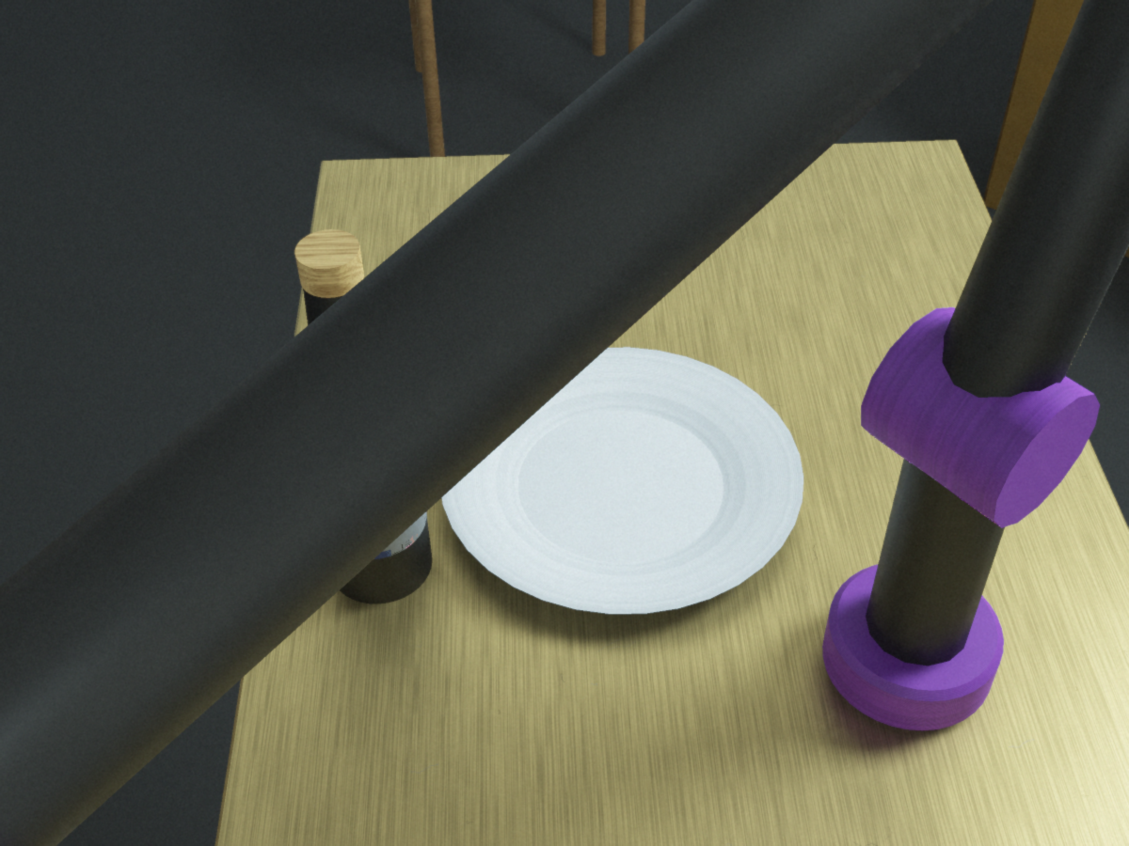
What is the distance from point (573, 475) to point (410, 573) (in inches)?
5.03

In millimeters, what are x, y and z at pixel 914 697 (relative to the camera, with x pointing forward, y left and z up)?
(680, -178, -140)

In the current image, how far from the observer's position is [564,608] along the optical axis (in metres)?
0.762

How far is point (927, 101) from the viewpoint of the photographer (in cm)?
272.4

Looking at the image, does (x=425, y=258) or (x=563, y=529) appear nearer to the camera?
(x=425, y=258)

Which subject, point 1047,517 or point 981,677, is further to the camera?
point 1047,517

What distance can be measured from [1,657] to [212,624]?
0.144 feet

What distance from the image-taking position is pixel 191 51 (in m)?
2.903

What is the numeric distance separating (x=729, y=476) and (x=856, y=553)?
0.297 feet

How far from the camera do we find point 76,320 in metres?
2.271

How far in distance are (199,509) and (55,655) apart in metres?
0.043

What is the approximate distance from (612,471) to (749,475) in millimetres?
84

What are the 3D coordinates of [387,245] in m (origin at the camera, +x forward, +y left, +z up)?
(1.003, 0.133, 0.133)

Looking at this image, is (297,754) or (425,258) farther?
(297,754)

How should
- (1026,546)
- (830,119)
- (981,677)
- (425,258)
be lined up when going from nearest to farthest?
(425,258), (830,119), (981,677), (1026,546)

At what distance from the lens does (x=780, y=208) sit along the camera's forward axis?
1.030m

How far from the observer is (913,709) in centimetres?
68.5

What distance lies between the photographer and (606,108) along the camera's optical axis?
1.074 ft

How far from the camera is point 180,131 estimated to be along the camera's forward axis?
8.795ft

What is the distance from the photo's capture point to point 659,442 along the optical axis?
0.849m

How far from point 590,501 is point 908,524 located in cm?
23.3

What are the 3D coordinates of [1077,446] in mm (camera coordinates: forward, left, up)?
(594, -227, -10)

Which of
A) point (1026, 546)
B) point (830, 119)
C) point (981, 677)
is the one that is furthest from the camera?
point (1026, 546)
